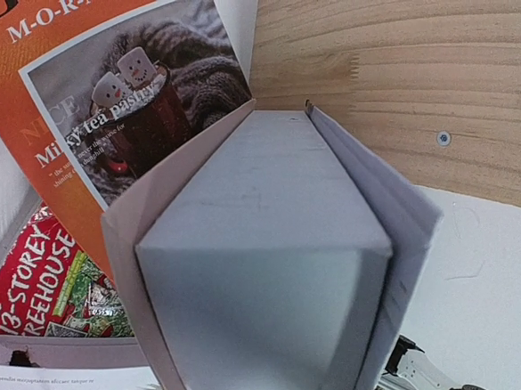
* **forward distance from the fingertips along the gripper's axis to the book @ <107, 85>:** 4.5 in.
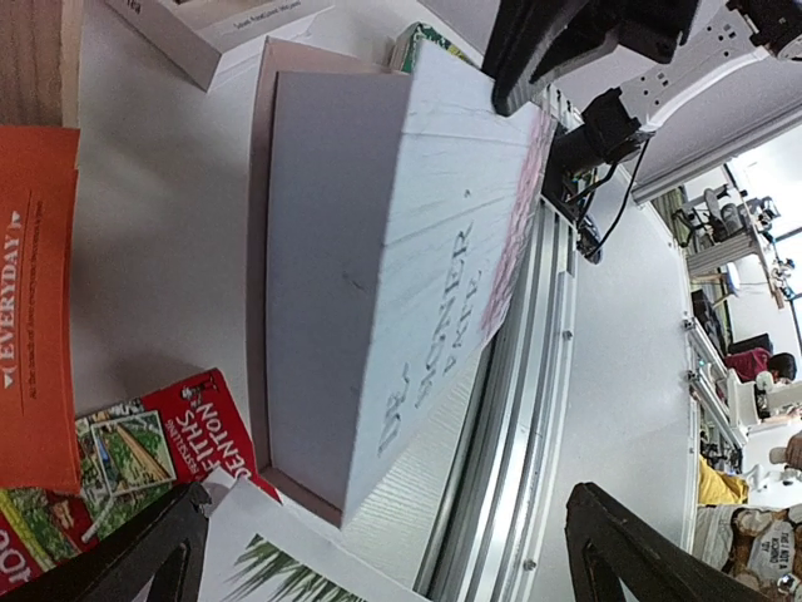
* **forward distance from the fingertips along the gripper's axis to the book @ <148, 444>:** 3.0 in.
